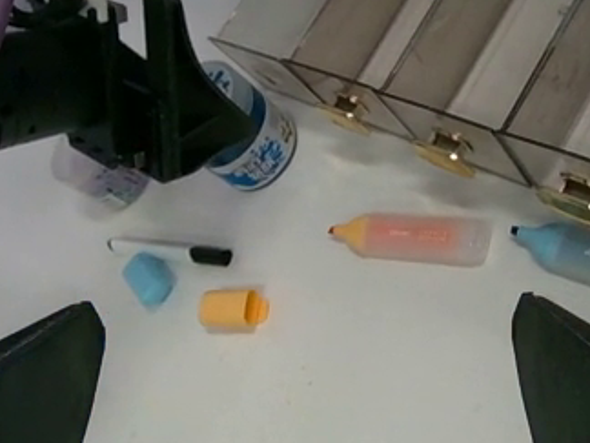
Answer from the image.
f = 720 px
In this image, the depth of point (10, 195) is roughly 69.1 centimeters.
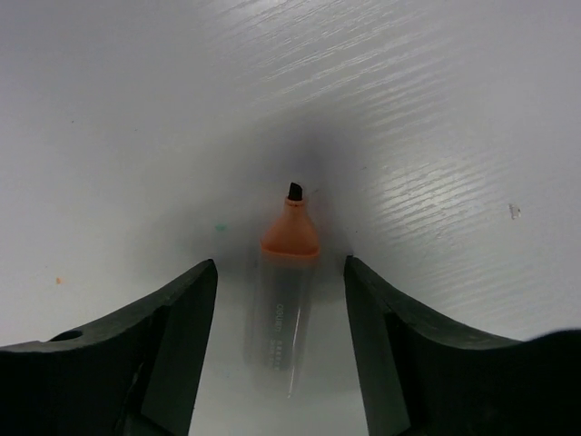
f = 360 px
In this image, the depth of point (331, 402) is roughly 18.2 centimeters.
